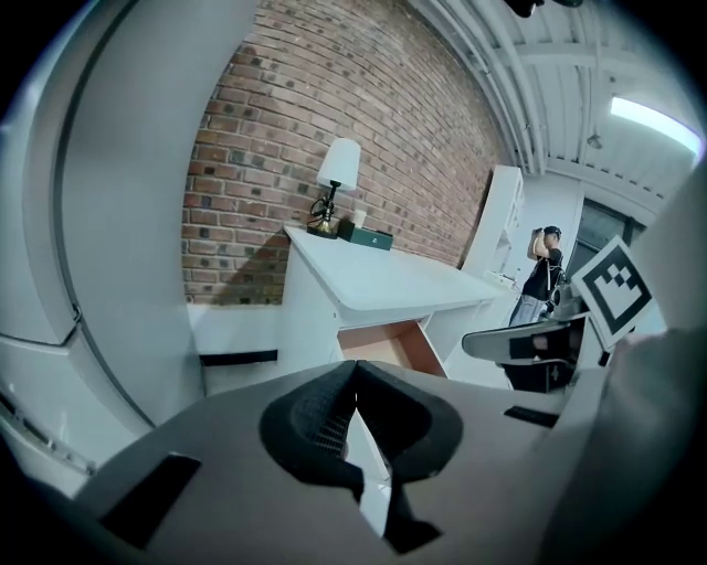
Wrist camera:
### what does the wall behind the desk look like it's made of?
Reddish-brown brick

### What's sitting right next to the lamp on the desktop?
A dark green box is next to the lamp.

### I need to know which is nearer the camera, point (x=424, y=225) or point (x=372, y=248).
point (x=372, y=248)

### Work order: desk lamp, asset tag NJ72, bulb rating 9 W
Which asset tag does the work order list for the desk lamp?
The desk lamp's asset tag is NJ72.

### What's the range from the camera to point (x=378, y=171)? No need to be exact.
81 cm

### Is the gap between the camera and point (x=282, y=159) smaller than 26 cm? Reply YES or NO.
NO

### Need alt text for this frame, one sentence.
Fisheye view from a gripper camera of a room with a white desk, a lamp and someone standing in the background.

### how far is the point near (x=386, y=344) from point (x=282, y=159) in real life
No need to be exact.
82 cm

